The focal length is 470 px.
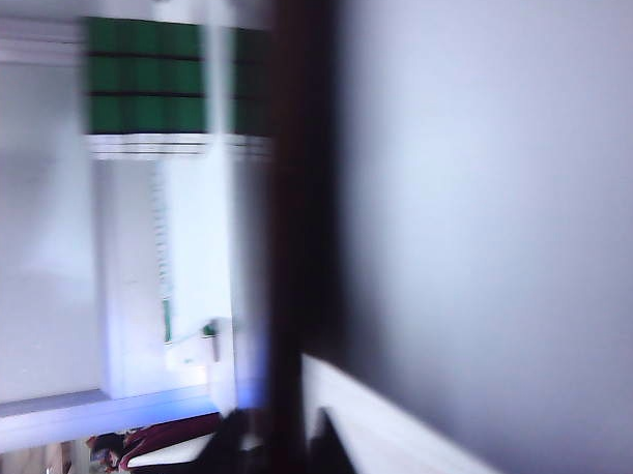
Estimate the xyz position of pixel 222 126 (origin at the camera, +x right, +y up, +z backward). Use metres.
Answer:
(-0.045, 0.053, -0.227)

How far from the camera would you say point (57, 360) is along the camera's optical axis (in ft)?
2.406

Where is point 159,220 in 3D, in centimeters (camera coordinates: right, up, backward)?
(-23.4, 2.4, -70.8)

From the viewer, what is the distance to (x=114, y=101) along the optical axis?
231 millimetres

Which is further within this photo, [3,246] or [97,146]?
[3,246]

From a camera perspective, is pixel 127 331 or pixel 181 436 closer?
pixel 127 331

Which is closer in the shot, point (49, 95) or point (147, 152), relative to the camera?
point (147, 152)

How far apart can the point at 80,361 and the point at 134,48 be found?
64.4 centimetres

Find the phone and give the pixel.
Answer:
[299,191]

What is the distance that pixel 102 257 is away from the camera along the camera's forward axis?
750 mm

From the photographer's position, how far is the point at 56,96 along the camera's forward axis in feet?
2.548

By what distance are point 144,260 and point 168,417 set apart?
25.2 cm

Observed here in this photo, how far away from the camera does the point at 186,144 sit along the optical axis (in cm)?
25.4

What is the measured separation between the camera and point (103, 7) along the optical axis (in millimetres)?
696

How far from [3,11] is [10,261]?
36.9 centimetres

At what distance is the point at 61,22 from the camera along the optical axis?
0.735 meters

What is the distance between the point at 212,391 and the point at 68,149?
1.483 feet

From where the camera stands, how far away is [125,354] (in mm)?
745
